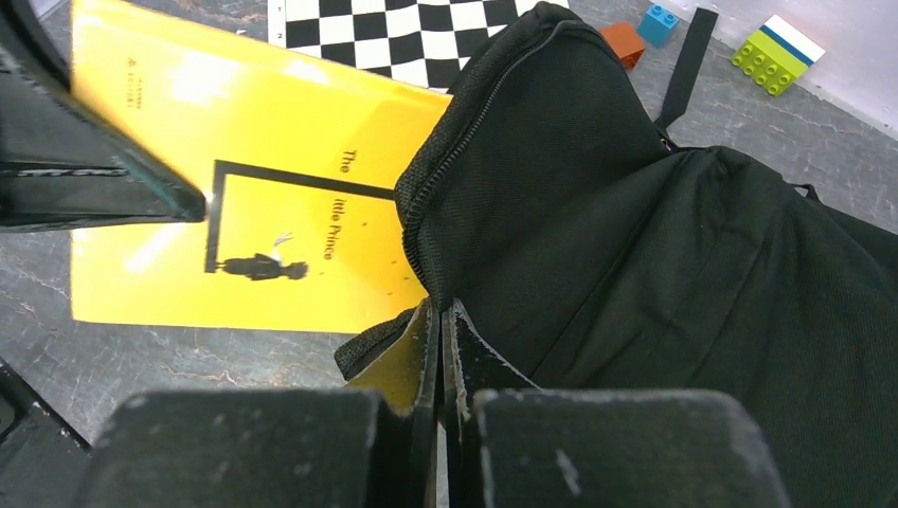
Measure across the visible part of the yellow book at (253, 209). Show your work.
Physical size ≈ 14.9 cm
Edge pixels: (248, 329), (261, 42)
Size in the image = √((261 − 248)² + (329 − 42)²) = 287 px
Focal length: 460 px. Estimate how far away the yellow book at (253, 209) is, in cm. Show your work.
Distance from the camera = focal length × physical size / size in the image = 460 × 14.9 / 287 = 23.9 cm
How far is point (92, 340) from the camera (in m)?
0.407
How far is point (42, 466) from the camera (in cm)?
37.7
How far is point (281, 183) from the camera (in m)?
0.228
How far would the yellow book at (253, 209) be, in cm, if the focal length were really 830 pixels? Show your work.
Distance from the camera = focal length × physical size / size in the image = 830 × 14.9 / 287 = 43.1 cm
